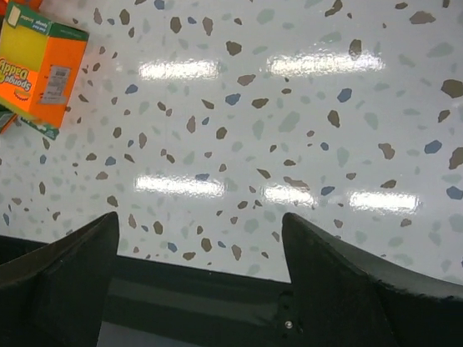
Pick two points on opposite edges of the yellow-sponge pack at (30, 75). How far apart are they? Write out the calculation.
Physical size ~ 12.3 cm
Edge pixels: (18, 114), (49, 18)
Apparent size = sqrt((49 - 18)**2 + (114 - 18)**2) = 101 px
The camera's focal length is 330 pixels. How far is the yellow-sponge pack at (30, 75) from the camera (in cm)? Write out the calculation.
Depth = focal length * physical size / apparent size = 330 * 12.3 / 101 = 40.2 cm
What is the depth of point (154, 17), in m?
0.397
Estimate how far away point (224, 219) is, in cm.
41.4
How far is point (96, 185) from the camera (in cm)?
47.1
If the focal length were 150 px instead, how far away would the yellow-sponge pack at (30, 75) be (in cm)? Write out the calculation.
Depth = focal length * physical size / apparent size = 150 * 12.3 / 101 = 18.3 cm
